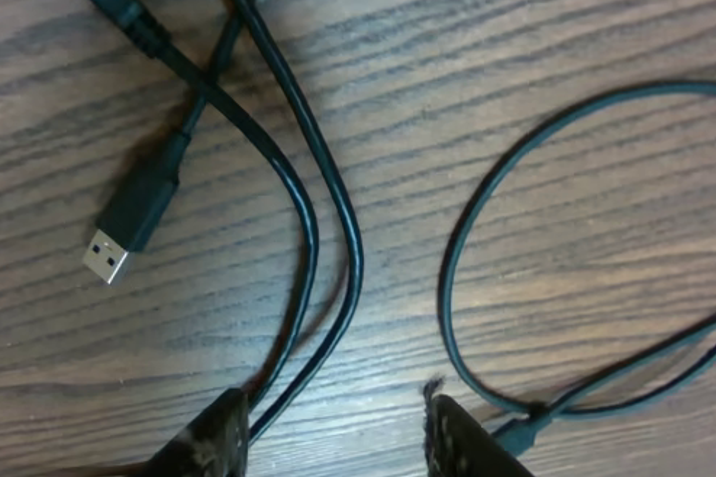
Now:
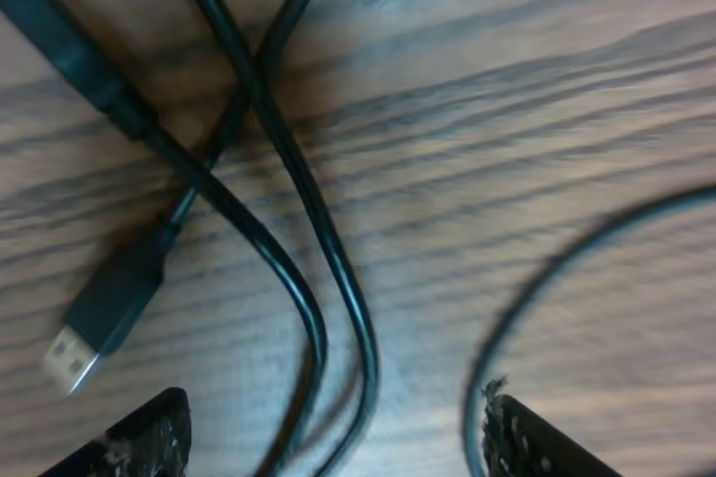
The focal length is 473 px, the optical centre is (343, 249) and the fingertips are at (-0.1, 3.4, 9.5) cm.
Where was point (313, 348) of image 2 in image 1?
[307, 245]
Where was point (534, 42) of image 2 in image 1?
out of view
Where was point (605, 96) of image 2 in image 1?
[534, 11]
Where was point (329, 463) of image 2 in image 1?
[324, 354]
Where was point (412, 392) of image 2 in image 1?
[392, 282]
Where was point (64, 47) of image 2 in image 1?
out of view
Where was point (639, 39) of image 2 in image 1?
out of view
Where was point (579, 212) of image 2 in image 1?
[520, 114]
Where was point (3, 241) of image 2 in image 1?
[44, 159]
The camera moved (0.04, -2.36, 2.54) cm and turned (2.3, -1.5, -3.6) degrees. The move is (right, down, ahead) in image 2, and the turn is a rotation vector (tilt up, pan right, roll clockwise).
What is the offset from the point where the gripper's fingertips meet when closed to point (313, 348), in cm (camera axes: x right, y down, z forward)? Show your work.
Match in image 1: (307, 245)
Lens distortion: small
With the camera's turn undone = (307, 245) rotated by (-2.3, 1.5, 3.6) degrees = (319, 262)
Disparity in y = 262 − 348 = -86 px
Pixels from centre = 262 − 249 = 13 px
Depth = (focal length × move down − pixels from centre × move ahead) ÷ disparity = (473 × (-2.36) − 13 × 2.54) ÷ (-86) = (-1116.28 − 33.02) ÷ (-86) = -1149.3 ÷ (-86) = 13.4 cm
Right of the camera = (x − centre x) × depth ÷ focal length = (313 − 343) × 13.4 ÷ 473 = -0.8 cm
Down from the camera = (y − centre y) × depth ÷ focal length = (348 − 249) × 13.4 ÷ 473 = 2.8 cm
From the fingertips = (right, down, depth) − fingertips = (-0.8, 2.8, 13.4) − (-0.1, 3.4, 9.5) = (-0.7, -0.6, 3.9) cm
Would the fingertips close on that exact spot? no
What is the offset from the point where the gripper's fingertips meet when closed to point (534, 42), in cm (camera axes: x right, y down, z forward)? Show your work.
Match in image 1: out of view, so can't triangulate
Depth ≈ 10.6 cm
Right of the camera = (x − centre x) × depth ÷ focal length = (534 − 343) × 10.6 ÷ 473 = 4.3 cm
Down from the camera = (y − centre y) × depth ÷ focal length = (42 − 249) × 10.6 ÷ 473 = -4.6 cm
From the fingertips = (right, down, depth) − fingertips = (4.3, -4.6, 10.6) − (-0.1, 3.4, 9.5) = (4.4, -8.0, 1.1) cm
Would the fingertips close on that exact spot? no
